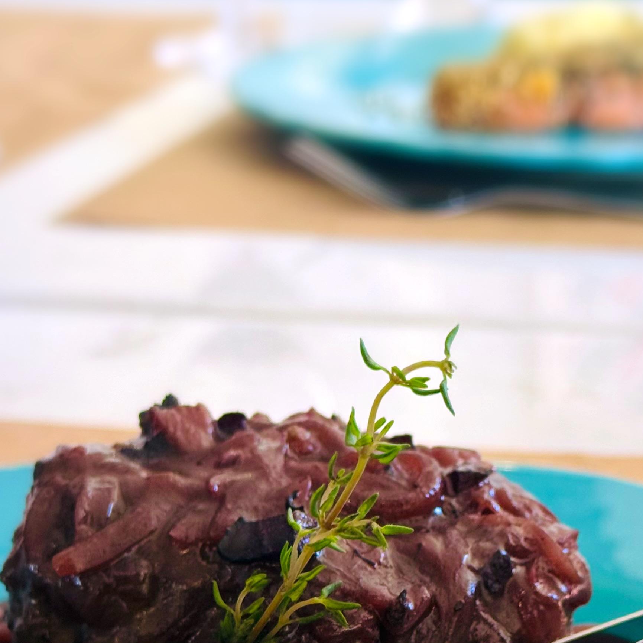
Operator: Please tell me the depth of the layered potato slice located at (597, 77) as seen from the camera.
Robot: 0.752 m.
Operator: What's the spatial distance between the silver fork located at (531, 194) and the braised beef portion located at (233, 528)?
Robot: 0.304 m.
Operator: If you measured from the camera, would the braised beef portion located at (233, 528) or the silver fork located at (531, 194) be closer?
Robot: The braised beef portion.
